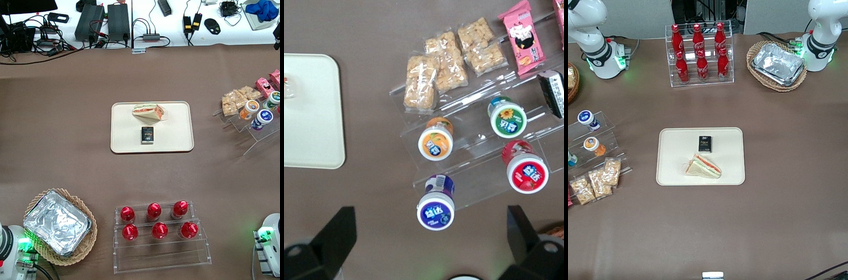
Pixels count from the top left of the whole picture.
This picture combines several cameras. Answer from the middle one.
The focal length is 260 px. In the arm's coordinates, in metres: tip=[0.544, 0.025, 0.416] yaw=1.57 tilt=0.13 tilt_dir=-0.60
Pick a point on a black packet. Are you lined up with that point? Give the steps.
Black packet: pixel (554, 93)
Going straight down, the gripper lands at: (460, 98)
Gap right in the picture ≈ 0.156 m
Gap up in the picture ≈ 0.027 m
Picture right, in the arm's axes = (cos(yaw), sin(yaw)) = (cos(1.57), sin(1.57)) = (0.001, 1.000)
Picture up, in the arm's axes = (-sin(yaw), cos(yaw)) = (-1.000, 0.001)
Move = gap right · picture right + gap up · picture up = 0.156 · (0.001, 1.000) + 0.027 · (-1.000, 0.001) = (-0.027, 0.156) m
Goal = tip + move = (0.544, 0.025) + (-0.027, 0.156) = (0.517, 0.181) m
Distance to move = √((-0.027)² + 0.156²) = 0.158 m
Lined up (within 0.02 m)? 0.158 ≥ 0.02, so no
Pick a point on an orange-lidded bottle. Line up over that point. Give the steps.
Orange-lidded bottle: pixel (436, 140)
Going straight down, the gripper lands at: (460, 98)
Gap right in the picture ≈ -0.033 m
Gap up in the picture ≈ -0.039 m
Picture right, in the arm's axes = (cos(yaw), sin(yaw)) = (cos(1.57), sin(1.57)) = (0.001, 1.000)
Picture up, in the arm's axes = (-sin(yaw), cos(yaw)) = (-1.000, 0.001)
Move = gap right · picture right + gap up · picture up = -0.033 · (0.001, 1.000) + (-0.039) · (-1.000, 0.001) = (0.039, -0.033) m
Goal = tip + move = (0.544, 0.025) + (0.039, -0.033) = (0.583, -0.008) m
Distance to move = √(0.039² + (-0.033)²) = 0.051 m
Lined up before moving (within 0.02 m)? 0.051 ≥ 0.02, so no
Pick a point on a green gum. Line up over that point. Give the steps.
Green gum: pixel (508, 119)
Going straight down, the gripper lands at: (460, 98)
Gap right in the picture ≈ 0.079 m
Gap up in the picture ≈ -0.007 m
Picture right, in the arm's axes = (cos(yaw), sin(yaw)) = (cos(1.57), sin(1.57)) = (0.001, 1.000)
Picture up, in the arm's axes = (-sin(yaw), cos(yaw)) = (-1.000, 0.001)
Move = gap right · picture right + gap up · picture up = 0.079 · (0.001, 1.000) + (-0.007) · (-1.000, 0.001) = (0.007, 0.079) m
Goal = tip + move = (0.544, 0.025) + (0.007, 0.079) = (0.551, 0.104) m
Distance to move = √(0.007² + 0.079²) = 0.079 m
Lined up before moving (within 0.02 m)? 0.079 ≥ 0.02, so no
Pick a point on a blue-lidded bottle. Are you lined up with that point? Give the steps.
Blue-lidded bottle: pixel (436, 207)
Going straight down, the gripper lands at: (460, 98)
Gap right in the picture ≈ -0.028 m
Gap up in the picture ≈ -0.122 m
Picture right, in the arm's axes = (cos(yaw), sin(yaw)) = (cos(1.57), sin(1.57)) = (0.001, 1.000)
Picture up, in the arm's axes = (-sin(yaw), cos(yaw)) = (-1.000, 0.001)
Move = gap right · picture right + gap up · picture up = -0.028 · (0.001, 1.000) + (-0.122) · (-1.000, 0.001) = (0.122, -0.028) m
Goal = tip + move = (0.544, 0.025) + (0.122, -0.028) = (0.666, -0.003) m
Distance to move = √(0.122² + (-0.028)²) = 0.125 m
Lined up (within 0.02 m)? 0.125 ≥ 0.02, so no
